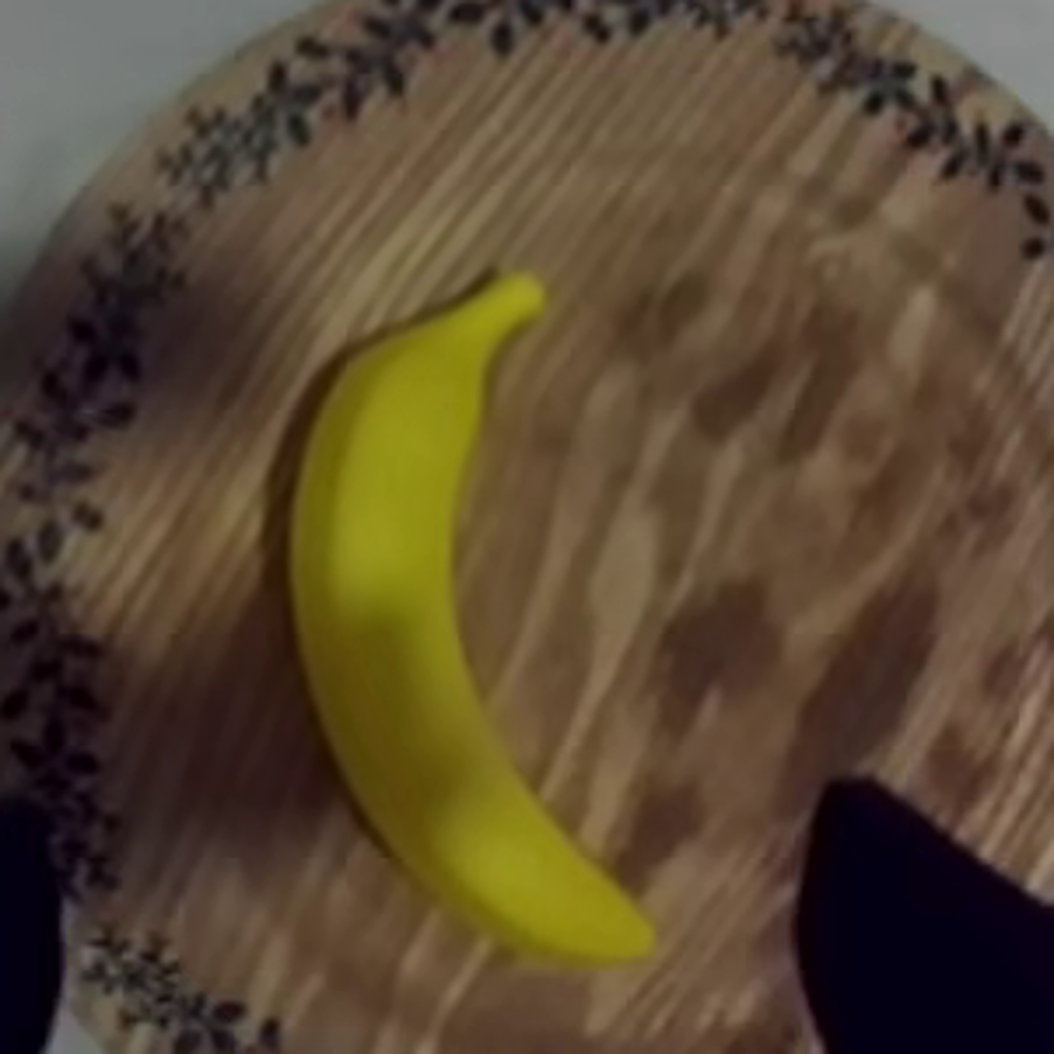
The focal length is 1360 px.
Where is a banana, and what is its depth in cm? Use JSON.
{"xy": [481, 845], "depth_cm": 29.4}
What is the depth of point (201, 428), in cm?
31.8
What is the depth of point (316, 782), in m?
0.310
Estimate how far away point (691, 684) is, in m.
0.318
